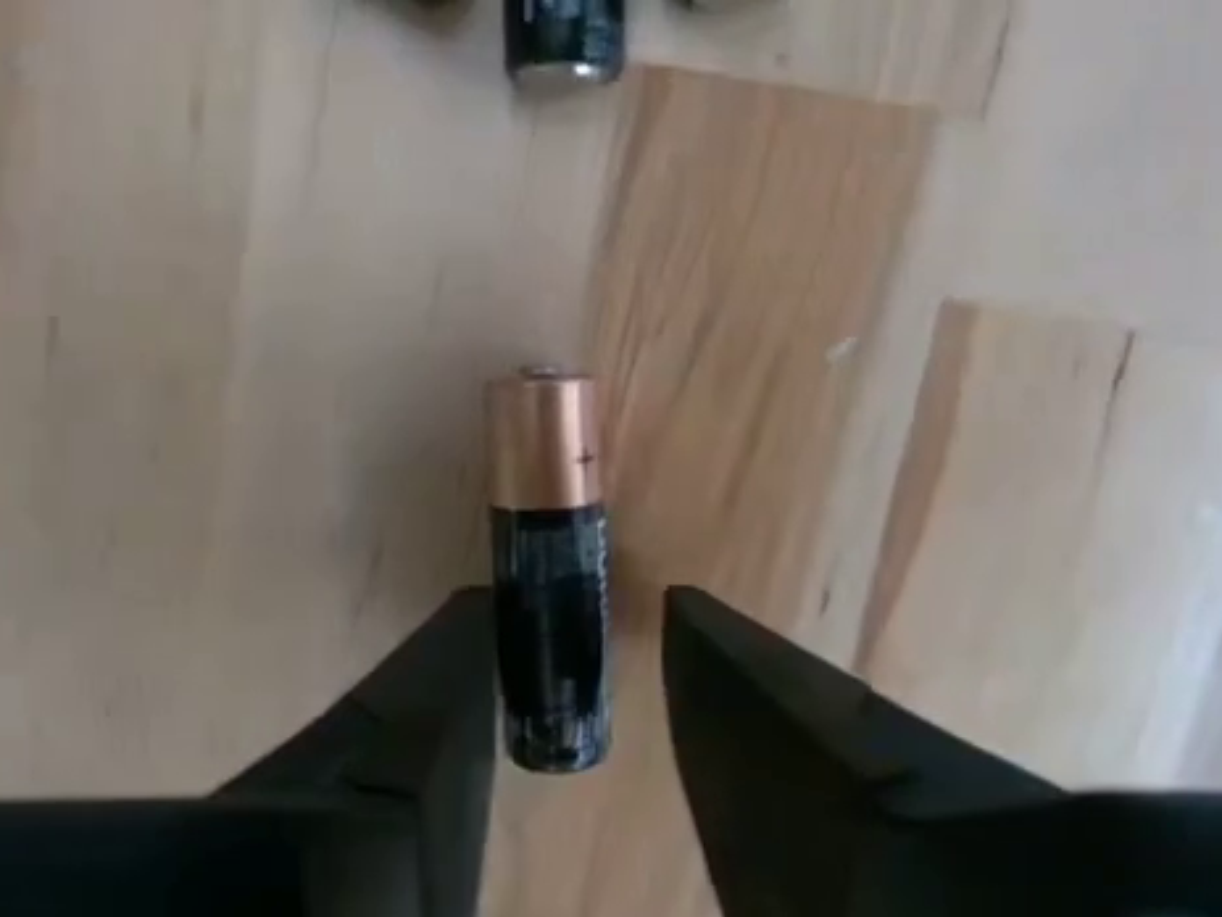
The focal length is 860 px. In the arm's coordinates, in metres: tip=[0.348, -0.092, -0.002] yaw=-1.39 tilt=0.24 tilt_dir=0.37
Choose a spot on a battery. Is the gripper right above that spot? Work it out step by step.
Battery: at (541, 417)
Going straight down, the gripper lands at: (591, 618)
Offset right in the image ≈ -0.006 m
Offset up in the image ≈ 0.027 m
Image right, in the arm's axes = (cos(yaw), sin(yaw)) = (cos(-1.39), sin(-1.39)) = (0.180, -0.984)
Image up, in the arm's axes = (-sin(yaw), cos(yaw)) = (0.984, 0.180)
Move = offset right × image right + offset up × image up = -0.006 × (0.180, -0.984) + 0.027 × (0.984, 0.180) = (0.025, 0.011) m
Target = tip + move = (0.348, -0.092) + (0.025, 0.011) = (0.373, -0.081) m
Distance to move = √(0.025² + 0.011²) = 0.027 m
Lined up (within 0.02 m)? 0.027 ≥ 0.02, so no
